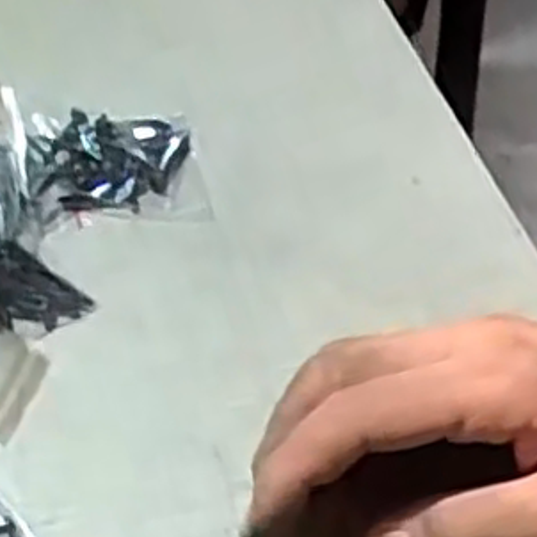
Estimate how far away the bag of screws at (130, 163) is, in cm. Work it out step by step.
Edge pixels: (27, 173), (194, 160)
Physical size ~ 6.8 cm
Apparent size = sqrt((194 - 27)**2 + (173 - 160)**2) = 168 px
Focal length ~ 1120 px
Depth = focal length * physical size / apparent size = 1120 * 6.8 / 168 = 45.3 cm
